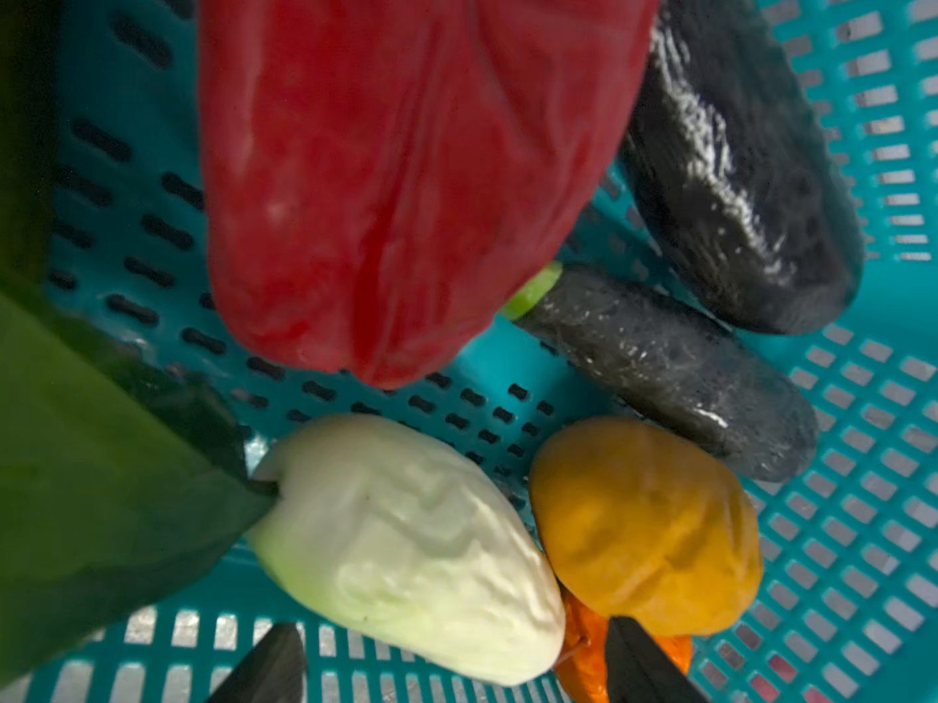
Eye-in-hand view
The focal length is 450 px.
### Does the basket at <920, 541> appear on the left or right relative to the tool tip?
right

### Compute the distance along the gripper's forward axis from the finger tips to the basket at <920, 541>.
5.8 cm

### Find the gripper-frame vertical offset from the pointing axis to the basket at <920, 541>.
down by 2.9 cm

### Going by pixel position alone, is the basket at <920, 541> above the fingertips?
yes

